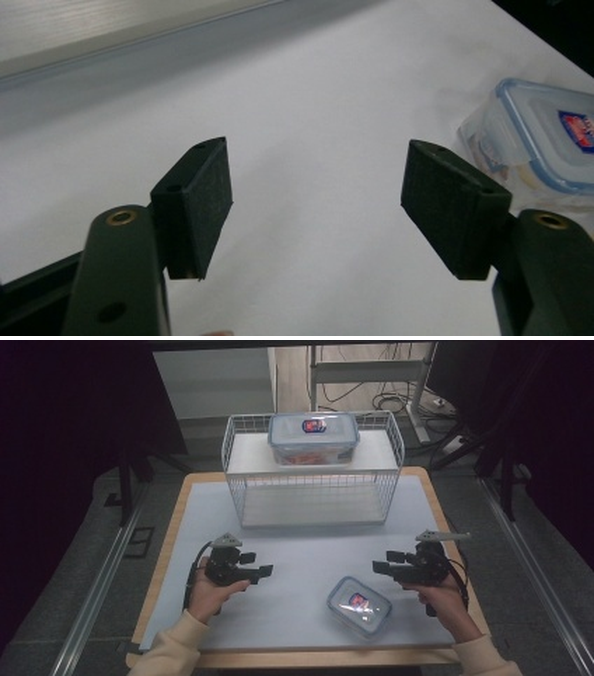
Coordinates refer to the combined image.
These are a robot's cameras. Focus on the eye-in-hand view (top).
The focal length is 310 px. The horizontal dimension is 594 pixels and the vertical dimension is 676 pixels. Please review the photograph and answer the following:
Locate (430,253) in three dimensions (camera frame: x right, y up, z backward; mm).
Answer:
(84, -54, -189)

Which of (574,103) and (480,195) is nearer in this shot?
(480,195)

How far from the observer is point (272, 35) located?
25.0cm

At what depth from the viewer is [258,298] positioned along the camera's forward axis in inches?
5.82

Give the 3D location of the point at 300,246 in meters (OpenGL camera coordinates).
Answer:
(0.002, -0.043, -0.168)

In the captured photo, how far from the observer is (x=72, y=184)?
15.0 centimetres

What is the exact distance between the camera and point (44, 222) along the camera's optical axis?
0.14m

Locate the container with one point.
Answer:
(532, 140)

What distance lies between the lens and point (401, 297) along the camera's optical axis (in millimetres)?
170

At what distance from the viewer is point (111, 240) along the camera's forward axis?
6.7 cm

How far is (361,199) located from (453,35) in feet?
0.85

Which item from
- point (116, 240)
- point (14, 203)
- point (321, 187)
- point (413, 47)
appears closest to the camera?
point (116, 240)

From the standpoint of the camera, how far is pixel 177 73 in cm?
20.3

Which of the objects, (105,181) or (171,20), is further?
(171,20)

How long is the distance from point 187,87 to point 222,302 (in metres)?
0.14

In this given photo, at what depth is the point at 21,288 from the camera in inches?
2.41

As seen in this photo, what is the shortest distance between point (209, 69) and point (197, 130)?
5.4 cm

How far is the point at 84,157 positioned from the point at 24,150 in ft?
0.09
